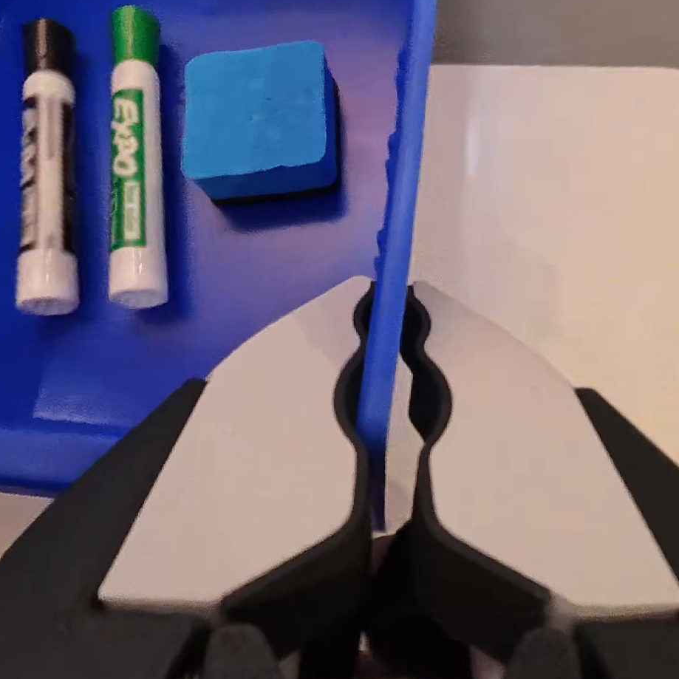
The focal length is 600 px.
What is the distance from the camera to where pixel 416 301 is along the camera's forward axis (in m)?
0.12

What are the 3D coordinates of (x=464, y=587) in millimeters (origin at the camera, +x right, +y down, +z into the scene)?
(15, 29, 70)

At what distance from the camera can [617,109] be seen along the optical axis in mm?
207

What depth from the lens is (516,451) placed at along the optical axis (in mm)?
81

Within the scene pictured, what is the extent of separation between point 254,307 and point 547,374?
0.13 meters

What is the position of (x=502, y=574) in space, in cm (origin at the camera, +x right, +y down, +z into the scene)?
(1.9, 2.6, 6.6)

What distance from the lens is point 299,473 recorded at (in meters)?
0.08

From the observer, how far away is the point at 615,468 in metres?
0.08

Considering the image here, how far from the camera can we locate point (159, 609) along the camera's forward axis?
6.6cm

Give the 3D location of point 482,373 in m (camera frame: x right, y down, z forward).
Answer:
(0.024, 0.006, 0.096)

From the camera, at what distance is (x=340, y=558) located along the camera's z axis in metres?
0.07

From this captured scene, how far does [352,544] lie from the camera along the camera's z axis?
7.3 centimetres

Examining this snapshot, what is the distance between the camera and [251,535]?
7.2cm
